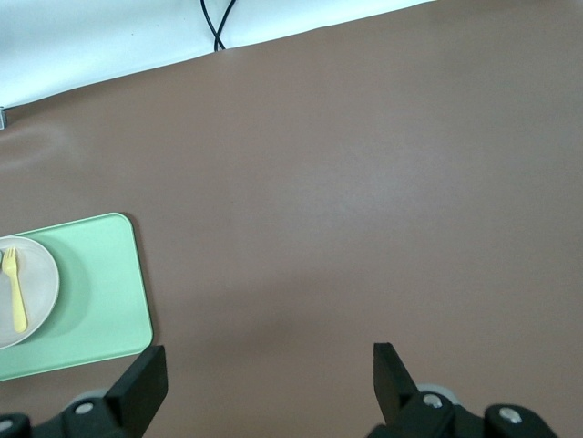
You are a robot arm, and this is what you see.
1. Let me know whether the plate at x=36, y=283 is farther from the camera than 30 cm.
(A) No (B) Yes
B
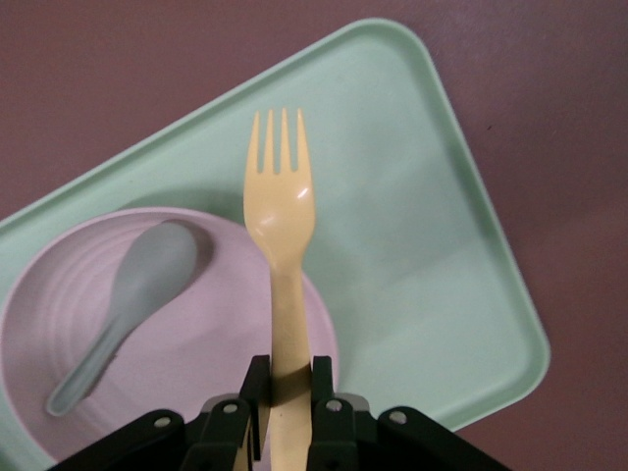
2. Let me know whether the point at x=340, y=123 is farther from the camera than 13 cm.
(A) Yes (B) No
A
